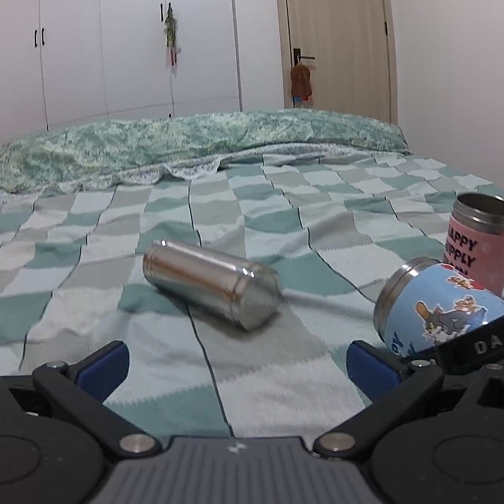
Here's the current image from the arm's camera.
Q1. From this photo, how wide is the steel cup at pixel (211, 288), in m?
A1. 0.057 m.

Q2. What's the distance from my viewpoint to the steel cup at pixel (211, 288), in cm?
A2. 31.6 cm.

